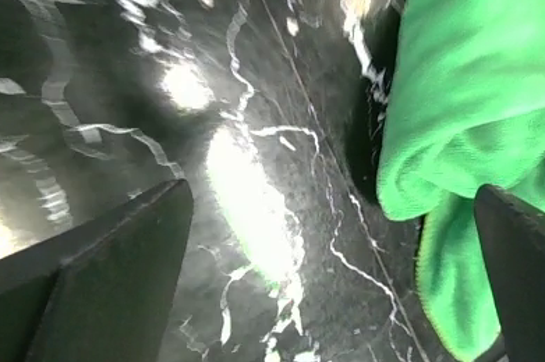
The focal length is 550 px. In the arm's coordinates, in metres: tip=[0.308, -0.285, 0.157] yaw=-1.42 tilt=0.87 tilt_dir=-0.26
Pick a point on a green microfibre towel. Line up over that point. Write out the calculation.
Green microfibre towel: pixel (515, 82)
Spot straight below the gripper: (209, 142)
Error right in the picture ≈ 0.158 m
Error up in the picture ≈ 0.034 m
Picture right, in the arm's axes = (cos(yaw), sin(yaw)) = (cos(-1.42), sin(-1.42)) = (0.150, -0.989)
Picture up, in the arm's axes = (-sin(yaw), cos(yaw)) = (0.989, 0.150)
Move = error right * picture right + error up * picture up = 0.158 * (0.150, -0.989) + 0.034 * (0.989, 0.150) = (0.057, -0.151) m
New position = tip + move = (0.308, -0.285) + (0.057, -0.151) = (0.365, -0.436) m
Length of the move = sqrt(0.057^2 + (-0.151)^2) = 0.161 m
Already lined up (within 0.02 m)? 0.161 >= 0.02, so no
